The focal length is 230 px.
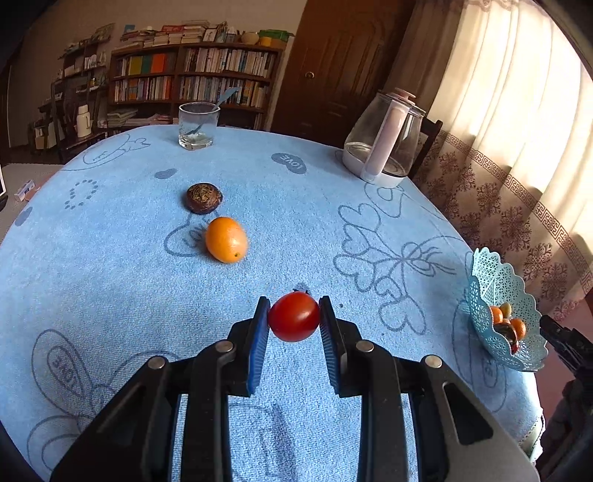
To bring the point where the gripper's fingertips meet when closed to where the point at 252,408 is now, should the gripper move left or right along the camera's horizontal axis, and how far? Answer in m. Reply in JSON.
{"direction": "left", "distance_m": 0.027}

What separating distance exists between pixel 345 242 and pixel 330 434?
204 mm

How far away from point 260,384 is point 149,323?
0.093m

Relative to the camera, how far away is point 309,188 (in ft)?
1.095

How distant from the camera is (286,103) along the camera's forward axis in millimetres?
1658

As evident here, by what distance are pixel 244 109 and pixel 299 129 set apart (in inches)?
20.28

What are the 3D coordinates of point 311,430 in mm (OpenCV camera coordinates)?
(11, 124, 114)

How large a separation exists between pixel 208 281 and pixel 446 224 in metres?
0.445

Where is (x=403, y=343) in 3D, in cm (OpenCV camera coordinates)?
(10.2, 9.3, 18.2)

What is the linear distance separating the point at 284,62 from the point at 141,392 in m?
2.026

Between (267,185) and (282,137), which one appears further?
(282,137)

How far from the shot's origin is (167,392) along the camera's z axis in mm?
56

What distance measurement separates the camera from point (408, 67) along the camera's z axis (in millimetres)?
1064

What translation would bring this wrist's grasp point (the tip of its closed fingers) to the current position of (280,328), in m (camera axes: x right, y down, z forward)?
(-0.007, 0.007, -0.024)

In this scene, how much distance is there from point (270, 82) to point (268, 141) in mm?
1413

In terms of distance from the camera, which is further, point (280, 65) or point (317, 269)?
point (280, 65)

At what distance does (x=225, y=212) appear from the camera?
248mm

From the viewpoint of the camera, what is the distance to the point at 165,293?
0.523ft

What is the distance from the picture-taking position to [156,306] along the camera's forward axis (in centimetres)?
14.9

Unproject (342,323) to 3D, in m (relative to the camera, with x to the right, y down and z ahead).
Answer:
(0.021, 0.035, 0.094)

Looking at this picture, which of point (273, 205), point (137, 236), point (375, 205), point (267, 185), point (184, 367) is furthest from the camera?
point (375, 205)

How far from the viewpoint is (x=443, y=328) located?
0.203 metres

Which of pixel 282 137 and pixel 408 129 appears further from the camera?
pixel 282 137

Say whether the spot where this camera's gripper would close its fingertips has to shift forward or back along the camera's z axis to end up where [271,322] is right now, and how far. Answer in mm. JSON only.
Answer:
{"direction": "back", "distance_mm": 21}

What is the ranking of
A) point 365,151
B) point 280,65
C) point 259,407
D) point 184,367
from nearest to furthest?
point 184,367, point 259,407, point 365,151, point 280,65

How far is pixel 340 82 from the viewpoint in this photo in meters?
1.522

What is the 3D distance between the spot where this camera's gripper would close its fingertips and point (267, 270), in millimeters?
82
